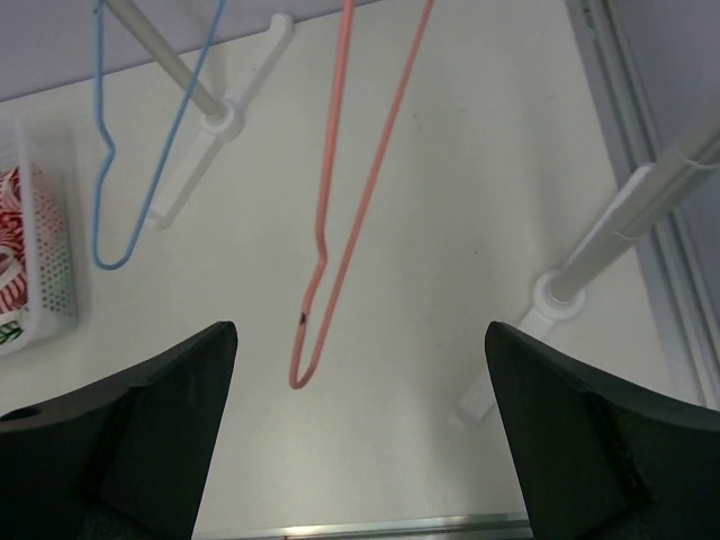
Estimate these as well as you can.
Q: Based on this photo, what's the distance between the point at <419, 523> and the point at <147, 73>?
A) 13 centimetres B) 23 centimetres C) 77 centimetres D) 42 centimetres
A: C
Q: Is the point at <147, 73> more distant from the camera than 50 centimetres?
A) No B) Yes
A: B
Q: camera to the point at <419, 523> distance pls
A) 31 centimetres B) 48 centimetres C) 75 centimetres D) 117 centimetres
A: B
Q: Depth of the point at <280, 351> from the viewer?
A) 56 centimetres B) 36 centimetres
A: A
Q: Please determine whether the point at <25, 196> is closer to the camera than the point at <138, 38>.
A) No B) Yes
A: A
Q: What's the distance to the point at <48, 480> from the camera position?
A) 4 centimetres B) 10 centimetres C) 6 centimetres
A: C
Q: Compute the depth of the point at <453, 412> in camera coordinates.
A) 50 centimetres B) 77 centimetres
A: A
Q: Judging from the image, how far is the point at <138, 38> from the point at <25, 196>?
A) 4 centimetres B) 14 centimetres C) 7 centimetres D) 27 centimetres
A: D
